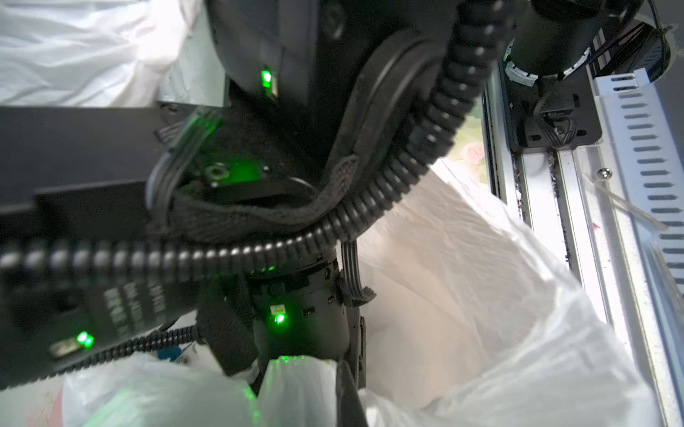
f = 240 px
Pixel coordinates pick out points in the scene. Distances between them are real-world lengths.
- Euclidean the point at column 518, row 146–the point at column 557, row 124: 37 millimetres
- closer: the point at column 591, row 78 or the point at column 606, row 317: The point at column 606, row 317
- the point at column 594, row 140 distance from lens: 220 millimetres
- 3D dist the point at column 591, row 78 to the point at column 594, row 140: 67 millimetres
- the point at column 557, row 124 observed depth: 228 millimetres
